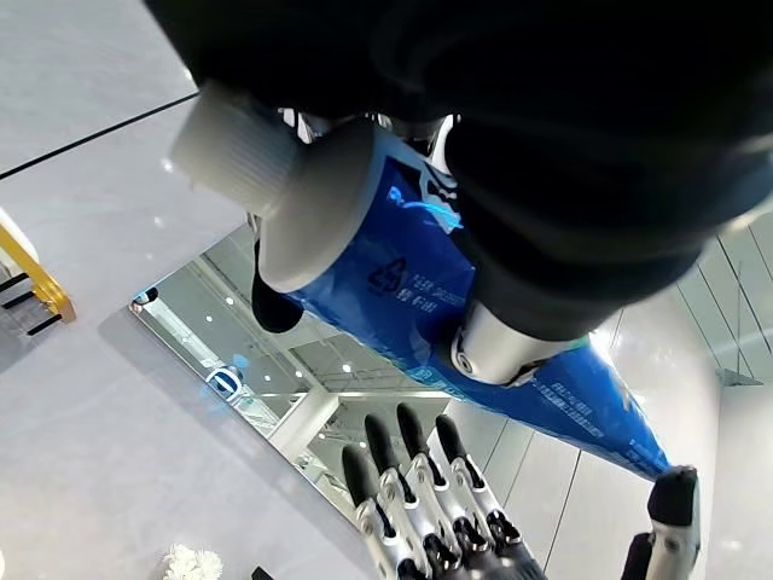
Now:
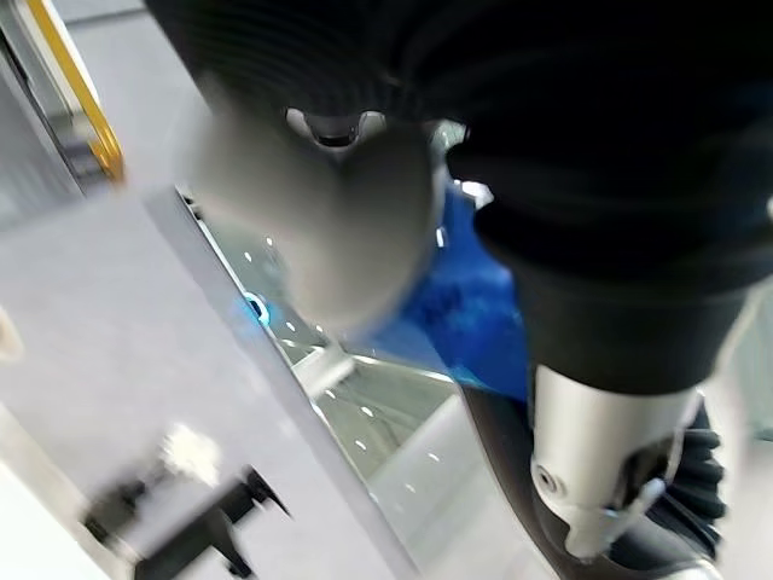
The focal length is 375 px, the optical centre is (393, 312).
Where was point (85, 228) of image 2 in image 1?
[39, 376]
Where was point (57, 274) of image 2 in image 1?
[19, 432]
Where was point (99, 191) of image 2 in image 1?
[47, 334]
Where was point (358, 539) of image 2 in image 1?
out of view
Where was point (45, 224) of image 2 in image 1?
out of view
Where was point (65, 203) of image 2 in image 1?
[14, 356]
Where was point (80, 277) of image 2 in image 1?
[43, 428]
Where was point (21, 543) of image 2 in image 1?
out of view
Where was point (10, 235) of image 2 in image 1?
out of view
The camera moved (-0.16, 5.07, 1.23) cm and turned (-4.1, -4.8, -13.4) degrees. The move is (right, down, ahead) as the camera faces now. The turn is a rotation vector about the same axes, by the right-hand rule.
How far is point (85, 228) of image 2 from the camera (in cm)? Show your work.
Same point in image 1: (39, 376)
Lens distortion: small
With the camera's turn undone = (39, 376) rotated by (4.1, 4.8, 13.4) degrees = (93, 271)
Parallax in y = 271 - 228 = 43 px
Pixels from centre = 271 - 312 = -41 px
Depth = (focal length × move down - pixels from centre × move ahead) / parallax = (375 × 5.07 - (-41) × 1.23) / 43 = (1901.25 - (-50.43)) / 43 = 1951.68 / 43 = 45.4 cm
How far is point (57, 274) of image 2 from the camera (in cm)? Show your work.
Same point in image 1: (19, 432)
Lens distortion: small
With the camera's turn undone = (19, 432) rotated by (4.1, 4.8, 13.4) degrees = (68, 317)
Parallax in y = 317 - 274 = 43 px
Pixels from centre = 317 - 312 = 5 px
Depth = (focal length × move down - pixels from centre × move ahead) / parallax = (375 × 5.07 - 5 × 1.23) / 43 = (1901.25 - 6.15) / 43 = 1895.1 / 43 = 44.1 cm
